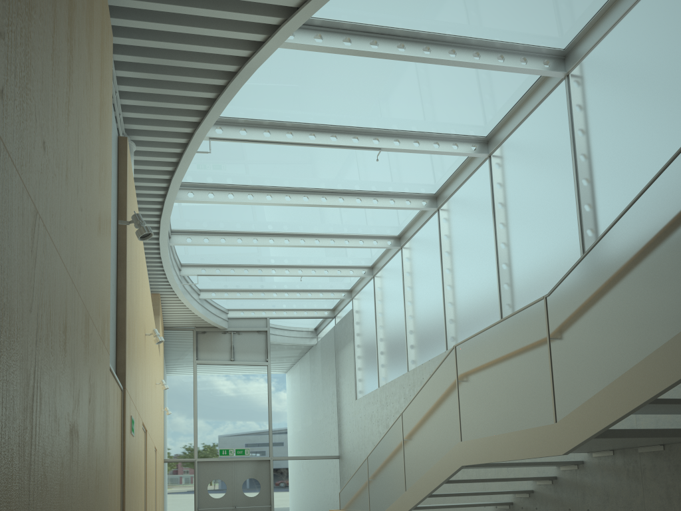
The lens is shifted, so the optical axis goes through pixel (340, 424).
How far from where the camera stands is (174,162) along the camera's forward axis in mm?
7175

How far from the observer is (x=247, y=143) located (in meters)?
7.65

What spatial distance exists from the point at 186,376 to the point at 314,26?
10425 mm

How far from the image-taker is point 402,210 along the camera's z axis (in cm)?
1024

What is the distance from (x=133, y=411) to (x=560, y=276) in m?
5.01

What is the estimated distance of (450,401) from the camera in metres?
5.98

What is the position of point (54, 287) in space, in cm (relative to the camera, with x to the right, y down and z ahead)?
(-94, -45, 186)

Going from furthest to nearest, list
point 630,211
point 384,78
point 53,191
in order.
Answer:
point 384,78
point 630,211
point 53,191

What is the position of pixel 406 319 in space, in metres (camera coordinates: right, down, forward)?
(1.30, -2.09, 11.24)

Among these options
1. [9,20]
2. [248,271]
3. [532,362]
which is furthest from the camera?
[248,271]

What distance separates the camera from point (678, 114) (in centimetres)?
509

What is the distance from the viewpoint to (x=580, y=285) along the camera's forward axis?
13.2 feet

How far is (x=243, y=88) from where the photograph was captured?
653 centimetres

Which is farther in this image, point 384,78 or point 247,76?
point 384,78

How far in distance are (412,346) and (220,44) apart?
21.5 feet

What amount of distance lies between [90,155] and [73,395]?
4.08 ft

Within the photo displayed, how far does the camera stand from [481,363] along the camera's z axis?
17.6ft

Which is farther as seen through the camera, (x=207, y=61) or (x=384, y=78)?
(x=384, y=78)

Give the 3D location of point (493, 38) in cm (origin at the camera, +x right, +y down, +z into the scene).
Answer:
(166, -420, 615)

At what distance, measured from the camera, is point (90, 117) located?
2.63 meters

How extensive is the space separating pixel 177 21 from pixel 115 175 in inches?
67.1

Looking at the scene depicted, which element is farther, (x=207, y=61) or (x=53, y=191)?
(x=207, y=61)

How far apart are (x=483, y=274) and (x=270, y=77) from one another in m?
3.91
